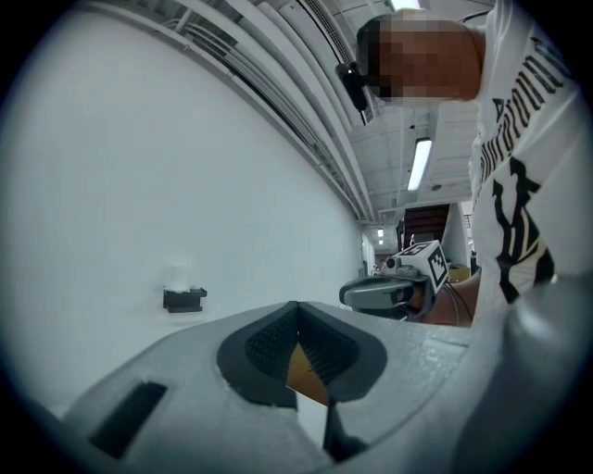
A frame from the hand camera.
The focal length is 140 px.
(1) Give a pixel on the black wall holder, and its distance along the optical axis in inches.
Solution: <184, 297>, 18.2in
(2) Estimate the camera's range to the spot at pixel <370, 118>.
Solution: Its depth is about 42.7in.
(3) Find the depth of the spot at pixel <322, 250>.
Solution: It's roughly 67.5in from the lens.
